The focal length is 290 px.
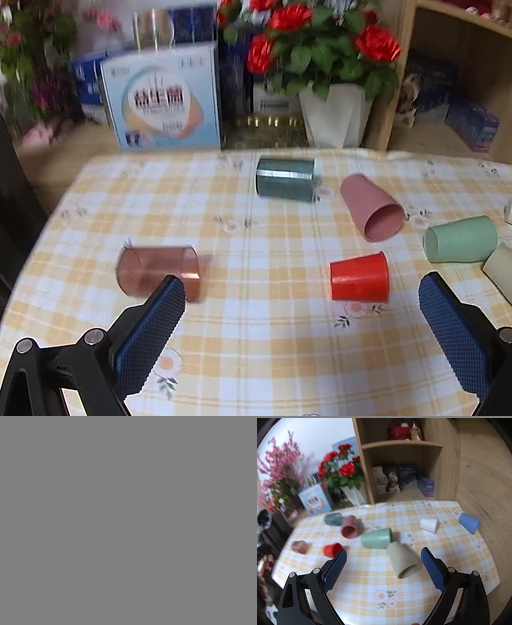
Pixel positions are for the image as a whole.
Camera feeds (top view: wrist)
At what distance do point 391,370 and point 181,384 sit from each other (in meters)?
0.236

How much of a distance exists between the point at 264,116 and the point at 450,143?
55.5 centimetres

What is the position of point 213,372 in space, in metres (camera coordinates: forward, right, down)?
(0.283, -0.053, 0.182)

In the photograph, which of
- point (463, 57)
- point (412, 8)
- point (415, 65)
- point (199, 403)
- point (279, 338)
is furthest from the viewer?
point (463, 57)

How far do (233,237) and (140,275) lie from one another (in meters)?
0.159

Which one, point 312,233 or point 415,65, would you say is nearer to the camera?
point 312,233

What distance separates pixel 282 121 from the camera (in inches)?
30.30

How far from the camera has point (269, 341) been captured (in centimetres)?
31.1

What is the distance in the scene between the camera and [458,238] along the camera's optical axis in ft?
1.101

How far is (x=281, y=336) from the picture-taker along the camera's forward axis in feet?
1.032

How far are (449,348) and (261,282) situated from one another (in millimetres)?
307

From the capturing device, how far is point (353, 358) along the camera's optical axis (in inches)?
11.27

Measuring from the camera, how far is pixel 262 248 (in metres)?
0.416

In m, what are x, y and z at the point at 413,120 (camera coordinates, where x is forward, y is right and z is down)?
(0.729, 0.453, -0.257)

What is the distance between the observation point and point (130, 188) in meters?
0.531

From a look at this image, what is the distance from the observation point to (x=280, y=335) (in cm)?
31.6

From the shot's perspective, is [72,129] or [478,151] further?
[72,129]
